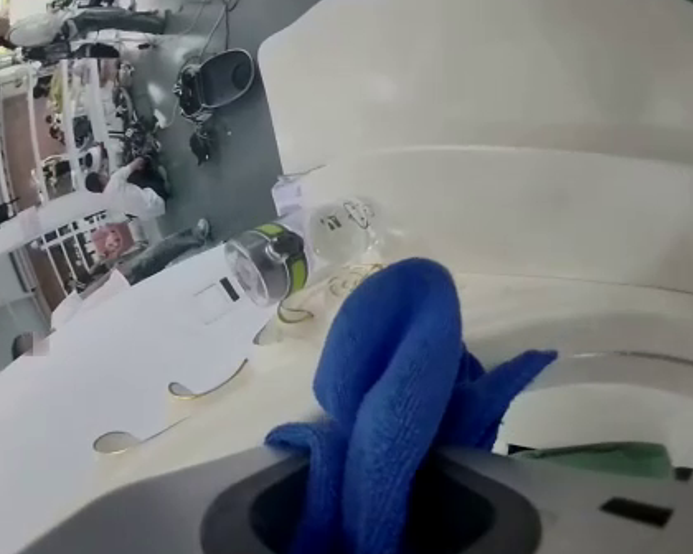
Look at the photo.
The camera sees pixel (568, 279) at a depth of 0.189 m.
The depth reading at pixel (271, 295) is 0.178 m.
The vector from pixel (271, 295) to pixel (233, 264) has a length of 0.038 m.
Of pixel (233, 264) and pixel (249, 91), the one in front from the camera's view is pixel (233, 264).
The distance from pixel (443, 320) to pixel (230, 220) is 1.940 m.
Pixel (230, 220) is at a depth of 1.757 m.
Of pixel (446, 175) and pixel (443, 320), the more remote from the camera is pixel (446, 175).
